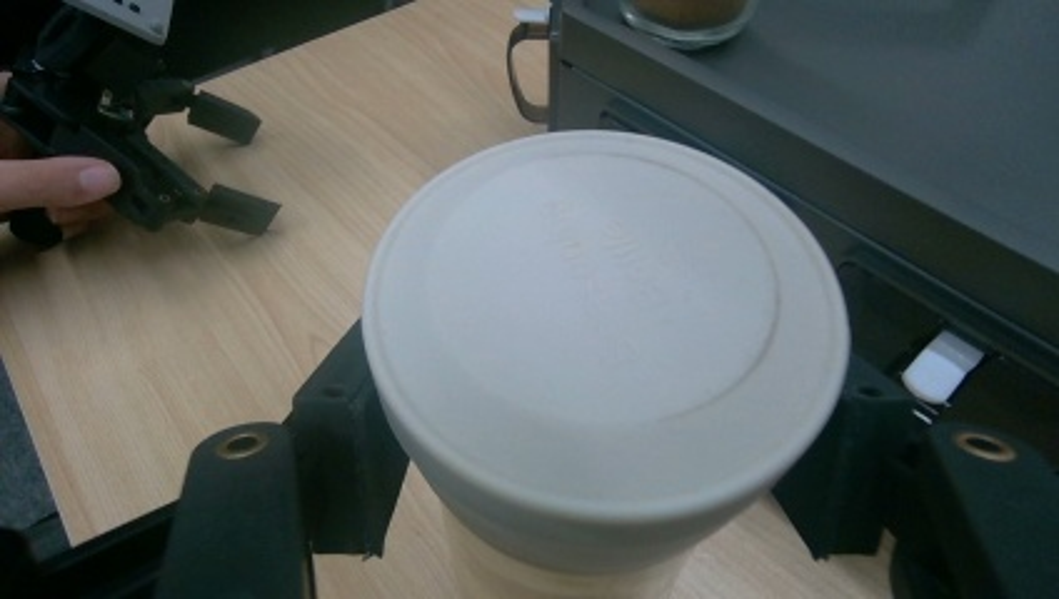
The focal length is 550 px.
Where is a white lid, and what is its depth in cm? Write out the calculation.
Pixel: (608, 338)
Opposite edges: (365, 328), (845, 328)
Apparent size = 845 − 365 = 480 px
Real size ≈ 5.9 cm
Depth = focal length × real size ÷ apparent size = 550 × 5.9 ÷ 480 = 6.8 cm
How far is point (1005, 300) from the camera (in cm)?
13.2
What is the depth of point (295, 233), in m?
0.310
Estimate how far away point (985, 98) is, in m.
0.188
